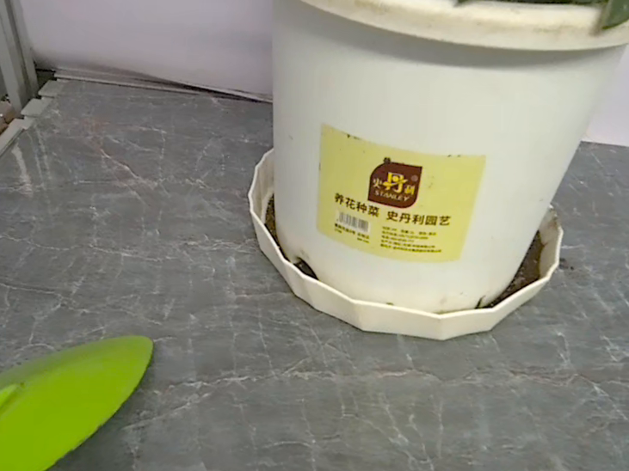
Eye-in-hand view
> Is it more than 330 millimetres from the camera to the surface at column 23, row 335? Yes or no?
No.
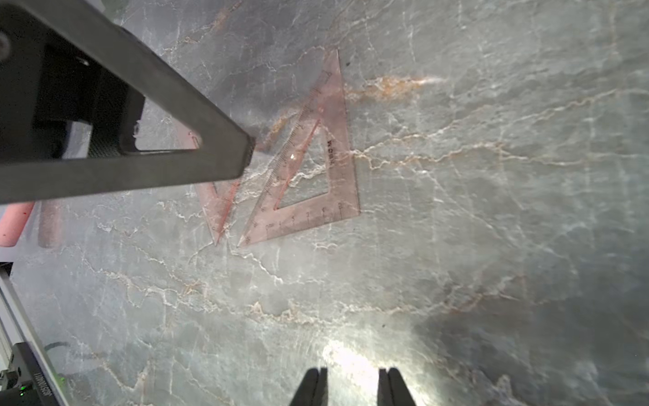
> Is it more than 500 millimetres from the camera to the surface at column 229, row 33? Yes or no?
No.
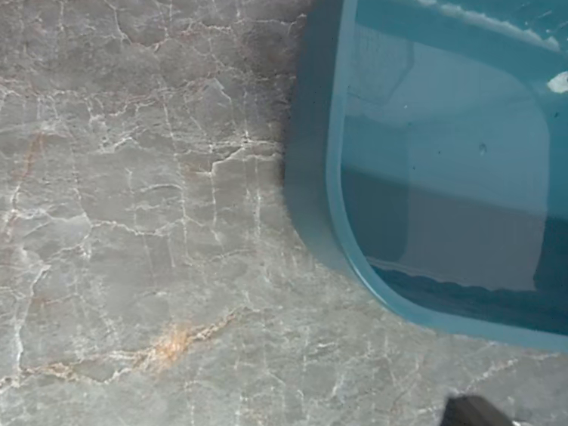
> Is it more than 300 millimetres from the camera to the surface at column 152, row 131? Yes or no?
No.
